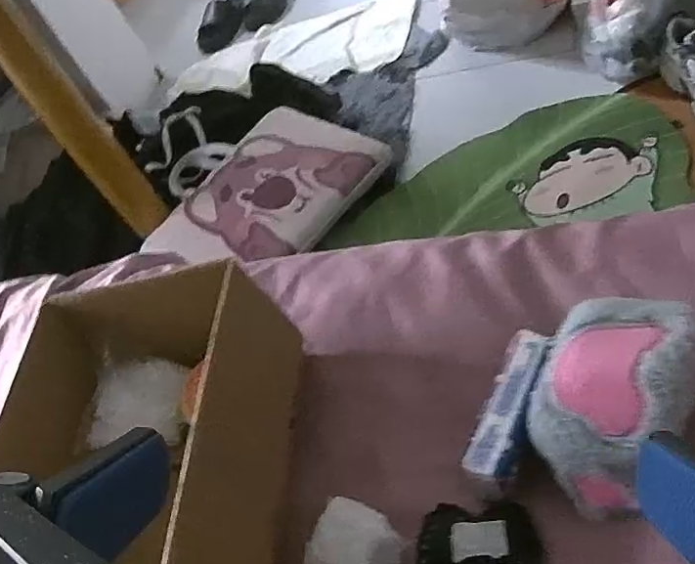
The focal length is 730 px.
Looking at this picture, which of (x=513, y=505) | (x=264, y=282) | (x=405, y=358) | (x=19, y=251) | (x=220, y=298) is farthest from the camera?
(x=19, y=251)

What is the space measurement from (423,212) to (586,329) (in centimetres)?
85.1

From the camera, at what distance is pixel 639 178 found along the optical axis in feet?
3.233

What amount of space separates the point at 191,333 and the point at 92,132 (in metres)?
0.796

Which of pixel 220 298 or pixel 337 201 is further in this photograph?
pixel 337 201

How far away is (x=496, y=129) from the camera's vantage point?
118.3cm

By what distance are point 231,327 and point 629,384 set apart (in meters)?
0.192

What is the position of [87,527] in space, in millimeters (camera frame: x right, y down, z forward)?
(-39, 36, 99)

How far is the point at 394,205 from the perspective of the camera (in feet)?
3.823

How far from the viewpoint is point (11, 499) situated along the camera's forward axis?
0.084m

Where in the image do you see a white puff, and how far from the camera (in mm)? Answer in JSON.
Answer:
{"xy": [356, 543], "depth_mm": 325}

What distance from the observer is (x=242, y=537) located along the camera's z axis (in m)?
0.321

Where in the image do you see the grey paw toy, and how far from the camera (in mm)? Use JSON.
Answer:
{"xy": [615, 397], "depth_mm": 271}

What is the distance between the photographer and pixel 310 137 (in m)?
1.226

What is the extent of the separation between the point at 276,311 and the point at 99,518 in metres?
0.301

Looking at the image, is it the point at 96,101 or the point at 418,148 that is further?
the point at 96,101

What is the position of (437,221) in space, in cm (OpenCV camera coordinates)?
(13.7, -9.2, 110.4)

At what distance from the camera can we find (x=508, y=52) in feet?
4.273

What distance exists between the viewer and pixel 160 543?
15.37 inches
